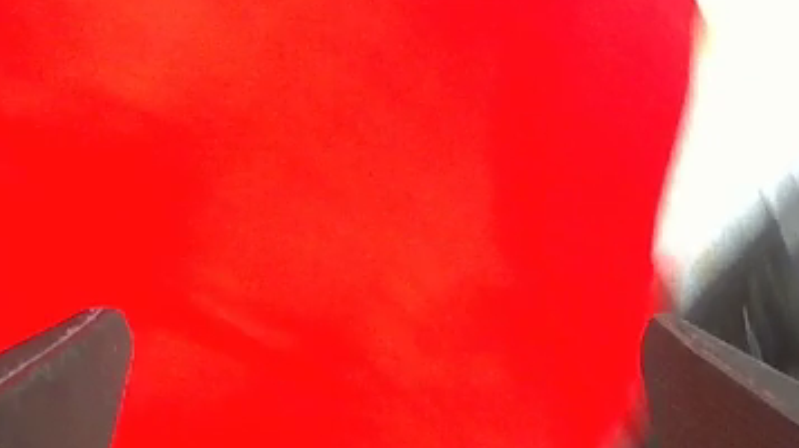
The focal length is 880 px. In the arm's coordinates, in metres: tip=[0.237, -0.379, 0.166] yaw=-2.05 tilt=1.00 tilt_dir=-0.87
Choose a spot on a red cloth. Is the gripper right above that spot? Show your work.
Red cloth: pixel (247, 16)
Spot straight below the gripper: (131, 287)
Gap right in the picture: about 0.037 m
Gap up in the picture: about 0.092 m
Picture right, in the arm's axes = (cos(yaw), sin(yaw)) = (cos(-2.05), sin(-2.05)) = (-0.461, -0.887)
Picture up, in the arm's axes = (-sin(yaw), cos(yaw)) = (0.887, -0.461)
Move = gap right * picture right + gap up * picture up = 0.037 * (-0.461, -0.887) + 0.092 * (0.887, -0.461) = (0.065, -0.075) m
Target = tip + move = (0.237, -0.379) + (0.065, -0.075) = (0.302, -0.454) m
Distance to move = sqrt(0.065^2 + (-0.075)^2) = 0.099 m
Lined up (within 0.02 m)? 0.099 >= 0.02, so no
